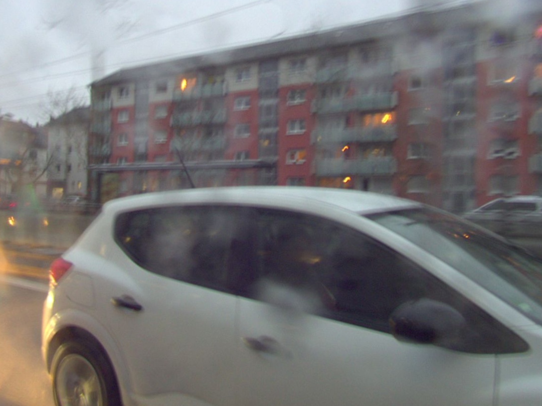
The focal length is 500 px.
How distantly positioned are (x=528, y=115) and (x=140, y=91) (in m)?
36.9

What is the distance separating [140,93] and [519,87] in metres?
36.0

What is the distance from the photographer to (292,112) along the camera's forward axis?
4546 cm

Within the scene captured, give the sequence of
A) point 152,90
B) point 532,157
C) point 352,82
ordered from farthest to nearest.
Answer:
point 152,90 → point 352,82 → point 532,157

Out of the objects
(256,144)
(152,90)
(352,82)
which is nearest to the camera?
(352,82)

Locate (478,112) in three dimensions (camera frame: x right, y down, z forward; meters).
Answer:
(15.00, -6.54, 38.67)

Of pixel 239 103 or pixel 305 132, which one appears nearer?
pixel 305 132

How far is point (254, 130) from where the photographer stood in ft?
155

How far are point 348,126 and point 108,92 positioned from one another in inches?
1191

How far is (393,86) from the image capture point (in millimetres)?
41393

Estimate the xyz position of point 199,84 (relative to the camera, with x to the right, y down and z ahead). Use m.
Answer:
(-7.38, -11.86, 50.26)

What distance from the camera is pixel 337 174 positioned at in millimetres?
44319

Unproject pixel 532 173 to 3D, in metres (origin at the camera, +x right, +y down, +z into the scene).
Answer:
(17.92, -2.05, 37.22)

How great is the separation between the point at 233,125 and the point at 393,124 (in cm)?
1523

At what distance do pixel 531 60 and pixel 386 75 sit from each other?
33.1 feet

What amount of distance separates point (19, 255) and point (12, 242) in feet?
3.37

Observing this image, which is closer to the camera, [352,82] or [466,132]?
[466,132]

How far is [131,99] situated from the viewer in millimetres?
54345

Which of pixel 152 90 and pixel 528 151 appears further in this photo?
pixel 152 90

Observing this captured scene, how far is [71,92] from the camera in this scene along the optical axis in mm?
25253

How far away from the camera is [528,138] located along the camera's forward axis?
122 ft

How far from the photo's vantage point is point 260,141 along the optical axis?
47.8 m

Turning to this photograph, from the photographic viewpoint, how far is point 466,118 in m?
39.2
